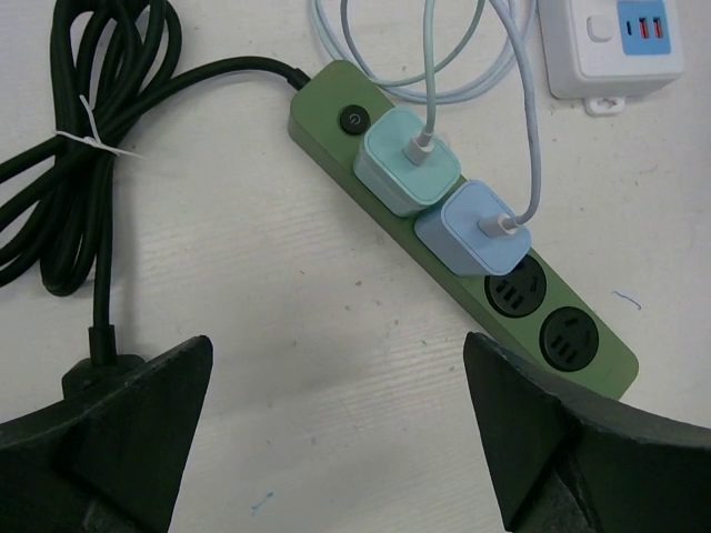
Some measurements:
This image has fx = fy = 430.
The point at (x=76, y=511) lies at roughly 0.07 metres from the camera.
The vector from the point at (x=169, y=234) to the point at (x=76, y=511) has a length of 0.17 metres.
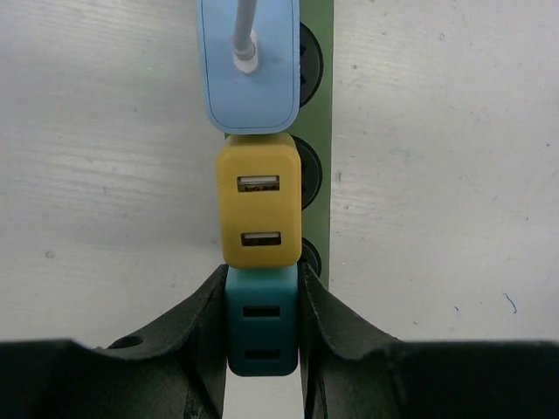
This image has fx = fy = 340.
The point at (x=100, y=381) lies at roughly 0.04 metres from the camera.
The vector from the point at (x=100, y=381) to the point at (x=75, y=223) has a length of 0.16 metres.
